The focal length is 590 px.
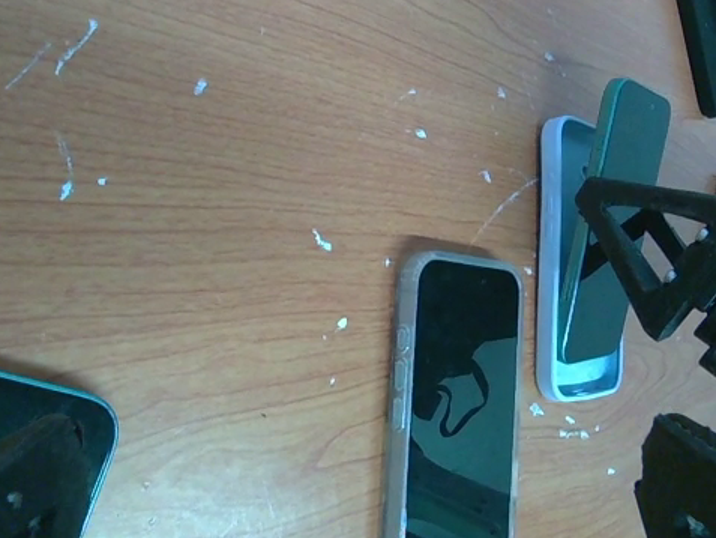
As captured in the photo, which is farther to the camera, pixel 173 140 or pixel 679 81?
pixel 679 81

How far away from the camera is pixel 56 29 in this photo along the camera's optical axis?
0.512 ft

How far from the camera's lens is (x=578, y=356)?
31.2 centimetres

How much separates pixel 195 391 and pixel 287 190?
0.243ft

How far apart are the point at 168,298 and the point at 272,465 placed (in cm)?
6.8

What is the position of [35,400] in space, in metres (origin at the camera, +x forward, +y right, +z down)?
(0.146, -0.080, 0.032)

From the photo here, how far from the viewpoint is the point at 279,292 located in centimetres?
20.4

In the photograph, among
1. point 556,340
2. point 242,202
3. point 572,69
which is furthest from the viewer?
point 572,69

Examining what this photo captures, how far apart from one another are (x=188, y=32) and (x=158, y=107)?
0.091 feet

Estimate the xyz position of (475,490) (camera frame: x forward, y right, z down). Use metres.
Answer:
(0.258, 0.050, 0.095)

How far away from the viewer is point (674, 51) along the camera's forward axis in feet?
1.47

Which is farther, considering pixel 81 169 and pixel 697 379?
pixel 697 379

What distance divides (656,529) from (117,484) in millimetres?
138

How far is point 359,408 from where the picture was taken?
0.745 ft

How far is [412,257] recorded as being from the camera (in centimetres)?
24.1

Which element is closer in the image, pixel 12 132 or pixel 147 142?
pixel 12 132

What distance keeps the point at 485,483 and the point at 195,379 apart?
0.14 meters

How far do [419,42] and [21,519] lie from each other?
23.0 cm

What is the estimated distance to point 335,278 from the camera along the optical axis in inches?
8.66

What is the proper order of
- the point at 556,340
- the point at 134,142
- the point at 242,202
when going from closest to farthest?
the point at 134,142, the point at 242,202, the point at 556,340

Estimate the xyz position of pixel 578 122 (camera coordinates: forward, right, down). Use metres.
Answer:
(0.313, 0.119, -0.079)

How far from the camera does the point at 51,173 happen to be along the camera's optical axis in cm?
15.6

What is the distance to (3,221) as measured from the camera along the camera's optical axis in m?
0.15
